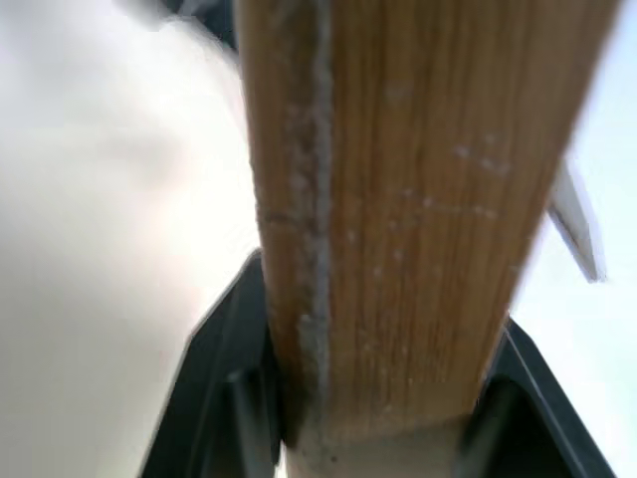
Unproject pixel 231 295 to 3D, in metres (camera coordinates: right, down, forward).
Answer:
(-0.014, 0.010, 0.069)

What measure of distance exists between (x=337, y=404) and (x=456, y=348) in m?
0.019

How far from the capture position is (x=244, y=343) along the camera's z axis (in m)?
0.059

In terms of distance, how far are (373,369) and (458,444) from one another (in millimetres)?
24

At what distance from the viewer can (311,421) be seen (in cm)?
6.0

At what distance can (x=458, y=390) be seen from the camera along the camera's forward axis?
5.8cm

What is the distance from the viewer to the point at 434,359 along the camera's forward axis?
0.181ft

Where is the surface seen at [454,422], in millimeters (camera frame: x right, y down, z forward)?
(22, 29, 61)

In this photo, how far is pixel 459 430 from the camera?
0.062m

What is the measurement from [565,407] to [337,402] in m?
0.034

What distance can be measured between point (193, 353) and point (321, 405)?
0.068ft

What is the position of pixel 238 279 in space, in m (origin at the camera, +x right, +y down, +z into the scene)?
(-0.014, 0.008, 0.073)

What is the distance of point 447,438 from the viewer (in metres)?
0.063

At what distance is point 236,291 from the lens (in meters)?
0.069

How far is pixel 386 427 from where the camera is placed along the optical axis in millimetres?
60

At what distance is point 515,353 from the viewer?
0.061m
